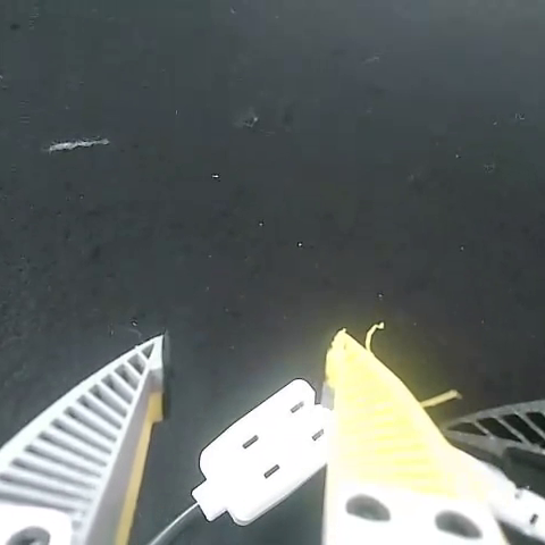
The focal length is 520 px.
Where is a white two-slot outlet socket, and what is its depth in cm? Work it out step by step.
Pixel: (263, 450)
Edge pixels: (237, 422), (289, 494)
Size in the image = √((289 - 237)² + (494 - 422)²) = 89 px
Physical size ≈ 3.0 cm
Depth = focal length × physical size / size in the image = 520 × 3.0 / 89 = 17.5 cm
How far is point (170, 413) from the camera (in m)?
0.21
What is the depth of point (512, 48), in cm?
37.2
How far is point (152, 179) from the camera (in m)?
0.28
